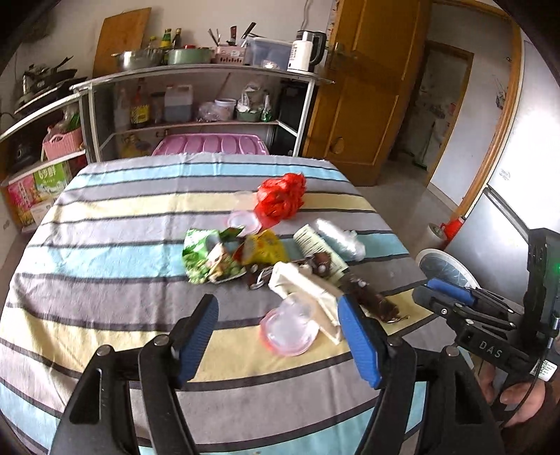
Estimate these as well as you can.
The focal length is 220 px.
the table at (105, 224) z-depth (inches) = 9
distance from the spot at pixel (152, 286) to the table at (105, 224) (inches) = 5
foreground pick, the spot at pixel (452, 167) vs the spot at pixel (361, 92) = spot at pixel (361, 92)
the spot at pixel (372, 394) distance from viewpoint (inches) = 5
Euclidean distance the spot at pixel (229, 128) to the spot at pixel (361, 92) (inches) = 33
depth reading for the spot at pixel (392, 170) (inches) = 87
